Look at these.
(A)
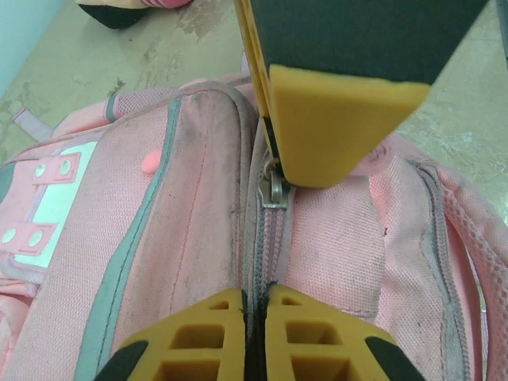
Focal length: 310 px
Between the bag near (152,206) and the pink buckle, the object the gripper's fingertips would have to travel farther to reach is the pink buckle.
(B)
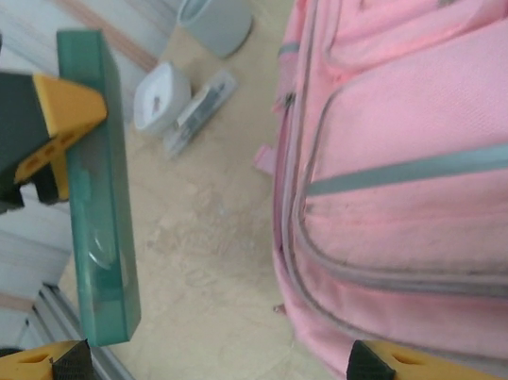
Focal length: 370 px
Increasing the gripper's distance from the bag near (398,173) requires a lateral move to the left.
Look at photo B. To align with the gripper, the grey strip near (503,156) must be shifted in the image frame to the left.
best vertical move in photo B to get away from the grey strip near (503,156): down
